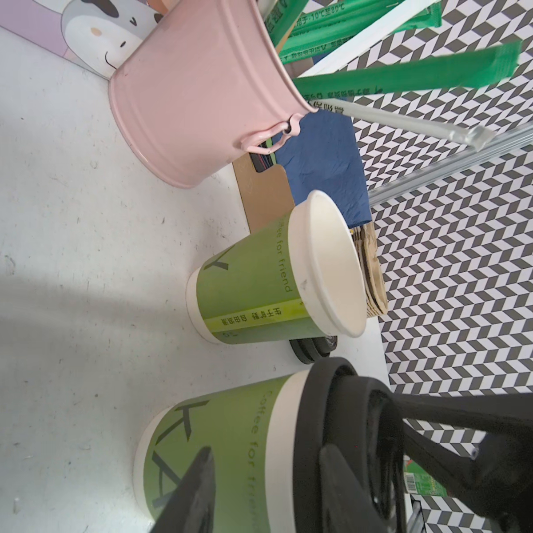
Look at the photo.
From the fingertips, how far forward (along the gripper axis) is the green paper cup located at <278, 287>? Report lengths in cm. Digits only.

10.3

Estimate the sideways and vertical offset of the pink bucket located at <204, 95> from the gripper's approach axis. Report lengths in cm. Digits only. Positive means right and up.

(-2.9, +10.4)

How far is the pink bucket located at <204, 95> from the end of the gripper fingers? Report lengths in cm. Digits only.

18.7

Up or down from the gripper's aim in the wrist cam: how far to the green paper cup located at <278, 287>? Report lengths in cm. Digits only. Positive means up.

+0.4

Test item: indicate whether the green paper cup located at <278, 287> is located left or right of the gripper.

right

